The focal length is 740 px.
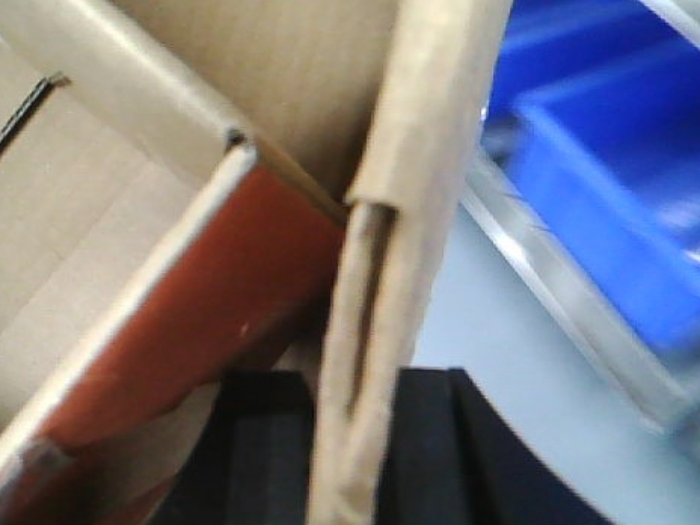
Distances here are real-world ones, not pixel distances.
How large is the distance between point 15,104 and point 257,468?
0.898 feet

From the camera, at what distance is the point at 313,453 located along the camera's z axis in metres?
0.09

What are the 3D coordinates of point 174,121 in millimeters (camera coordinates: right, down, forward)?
(-27, -21, 112)

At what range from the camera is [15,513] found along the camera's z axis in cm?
10.6

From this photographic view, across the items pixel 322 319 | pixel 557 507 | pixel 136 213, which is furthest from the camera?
pixel 136 213

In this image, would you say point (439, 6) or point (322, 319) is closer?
point (439, 6)

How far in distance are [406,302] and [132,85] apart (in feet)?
0.20

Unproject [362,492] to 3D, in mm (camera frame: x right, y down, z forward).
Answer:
(1, 23, 77)

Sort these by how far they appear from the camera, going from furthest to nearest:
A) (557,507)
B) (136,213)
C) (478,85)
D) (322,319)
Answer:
(136,213) → (322,319) → (478,85) → (557,507)

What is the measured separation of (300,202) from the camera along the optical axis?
0.10m

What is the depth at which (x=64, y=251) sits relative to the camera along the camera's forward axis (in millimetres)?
294

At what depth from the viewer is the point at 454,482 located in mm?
83

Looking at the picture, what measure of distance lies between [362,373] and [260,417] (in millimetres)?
19

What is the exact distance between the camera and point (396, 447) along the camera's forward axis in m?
0.09

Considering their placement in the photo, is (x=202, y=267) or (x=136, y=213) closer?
(x=202, y=267)

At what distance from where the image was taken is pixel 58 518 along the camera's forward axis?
0.389ft

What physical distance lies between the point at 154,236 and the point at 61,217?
0.124 ft

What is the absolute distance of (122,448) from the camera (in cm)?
11.8

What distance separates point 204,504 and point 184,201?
22.7 cm

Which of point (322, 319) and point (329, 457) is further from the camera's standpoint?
point (322, 319)

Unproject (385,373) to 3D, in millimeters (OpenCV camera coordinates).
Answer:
(4, 12, 82)

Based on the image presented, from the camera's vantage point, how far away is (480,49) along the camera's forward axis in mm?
94

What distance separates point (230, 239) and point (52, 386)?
0.093 ft
